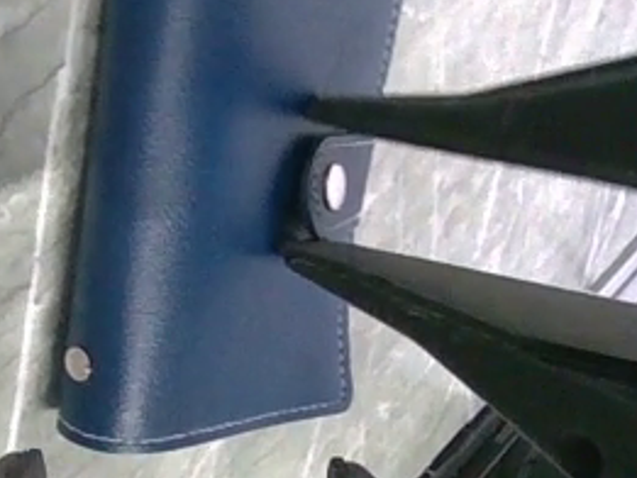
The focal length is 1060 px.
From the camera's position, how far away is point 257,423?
22.3 cm

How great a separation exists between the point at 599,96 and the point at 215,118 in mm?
69

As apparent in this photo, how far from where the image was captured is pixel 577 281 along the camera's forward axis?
1.634 feet

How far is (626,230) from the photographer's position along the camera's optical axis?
0.547 metres

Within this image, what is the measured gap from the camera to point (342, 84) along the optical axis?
22.4 centimetres

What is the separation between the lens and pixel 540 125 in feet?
0.551

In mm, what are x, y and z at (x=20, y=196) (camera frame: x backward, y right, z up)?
(-184, -53, 7)

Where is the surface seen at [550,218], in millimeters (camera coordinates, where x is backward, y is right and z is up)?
(-440, 93, 7)

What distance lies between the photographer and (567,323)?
18.3 centimetres

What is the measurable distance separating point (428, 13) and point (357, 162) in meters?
0.087

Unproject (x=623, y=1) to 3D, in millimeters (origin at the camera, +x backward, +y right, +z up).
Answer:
(-443, 120, 93)

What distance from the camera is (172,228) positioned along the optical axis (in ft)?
0.634

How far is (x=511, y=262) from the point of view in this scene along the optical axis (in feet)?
1.350

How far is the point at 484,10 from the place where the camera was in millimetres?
330
